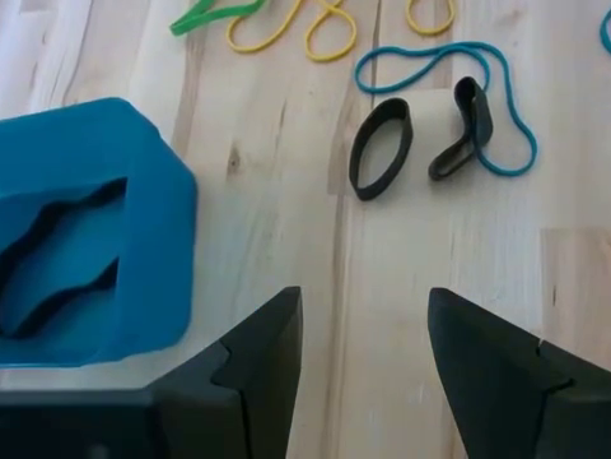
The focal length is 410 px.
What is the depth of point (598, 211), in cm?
19.6
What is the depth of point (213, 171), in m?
0.26
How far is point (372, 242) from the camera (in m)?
0.22
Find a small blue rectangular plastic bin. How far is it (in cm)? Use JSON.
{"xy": [10, 166], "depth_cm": 25.5}
